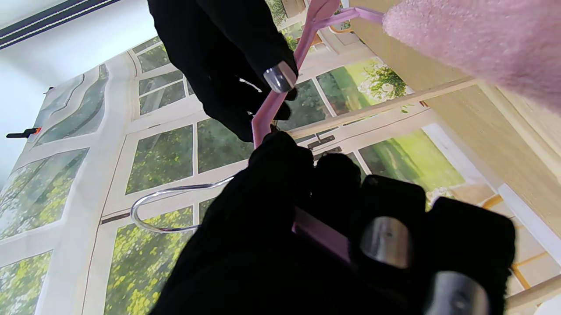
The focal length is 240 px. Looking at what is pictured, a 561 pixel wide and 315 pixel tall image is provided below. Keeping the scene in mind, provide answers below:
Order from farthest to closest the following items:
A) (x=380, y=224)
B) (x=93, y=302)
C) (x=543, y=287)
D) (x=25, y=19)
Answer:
(x=25, y=19) > (x=93, y=302) > (x=543, y=287) > (x=380, y=224)

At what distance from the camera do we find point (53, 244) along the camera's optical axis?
523mm

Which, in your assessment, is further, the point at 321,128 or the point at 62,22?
the point at 62,22

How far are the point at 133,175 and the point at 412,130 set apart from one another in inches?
28.65

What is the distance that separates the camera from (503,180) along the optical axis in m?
0.39

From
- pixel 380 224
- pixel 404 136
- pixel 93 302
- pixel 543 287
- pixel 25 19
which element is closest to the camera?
pixel 380 224

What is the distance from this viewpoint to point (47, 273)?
0.49 m

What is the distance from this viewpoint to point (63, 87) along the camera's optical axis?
89.9 centimetres

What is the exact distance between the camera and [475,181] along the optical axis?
0.46 meters

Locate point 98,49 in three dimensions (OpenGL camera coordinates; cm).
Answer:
(-71.3, 41.3, -89.4)

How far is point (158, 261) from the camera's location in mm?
480

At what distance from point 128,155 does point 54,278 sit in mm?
314

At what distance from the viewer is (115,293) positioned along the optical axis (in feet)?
1.48

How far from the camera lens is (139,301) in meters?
0.44

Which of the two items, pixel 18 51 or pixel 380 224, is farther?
pixel 18 51

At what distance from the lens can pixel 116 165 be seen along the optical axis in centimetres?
64.3

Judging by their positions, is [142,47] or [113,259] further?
[142,47]

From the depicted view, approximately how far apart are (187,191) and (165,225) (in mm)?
89

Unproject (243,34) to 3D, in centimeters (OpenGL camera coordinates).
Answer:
(-2.2, 6.2, -11.9)

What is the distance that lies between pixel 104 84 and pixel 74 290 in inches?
28.28

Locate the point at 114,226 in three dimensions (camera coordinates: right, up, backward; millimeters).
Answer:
(-389, -154, -535)

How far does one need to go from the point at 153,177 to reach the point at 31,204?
31.3 centimetres

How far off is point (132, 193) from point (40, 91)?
728 mm
